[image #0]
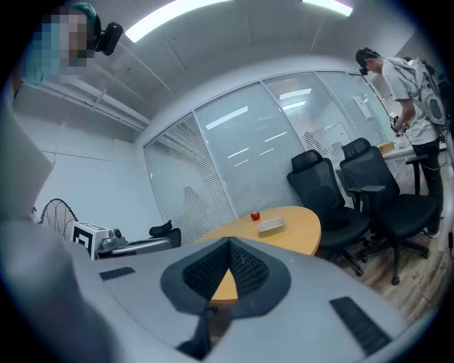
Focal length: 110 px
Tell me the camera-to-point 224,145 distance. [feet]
4.5
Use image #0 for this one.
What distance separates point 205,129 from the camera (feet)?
4.7
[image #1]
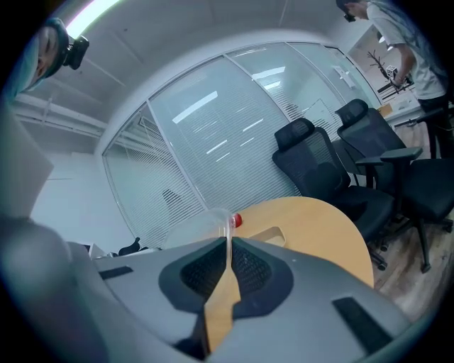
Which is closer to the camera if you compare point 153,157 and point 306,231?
point 306,231
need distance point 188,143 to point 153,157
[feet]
1.4
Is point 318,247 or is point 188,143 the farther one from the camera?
point 188,143
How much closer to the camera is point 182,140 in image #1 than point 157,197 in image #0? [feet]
2.0
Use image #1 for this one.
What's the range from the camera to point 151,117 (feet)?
3.2
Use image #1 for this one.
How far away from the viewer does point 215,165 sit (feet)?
3.2
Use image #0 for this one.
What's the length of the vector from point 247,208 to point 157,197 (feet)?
4.8
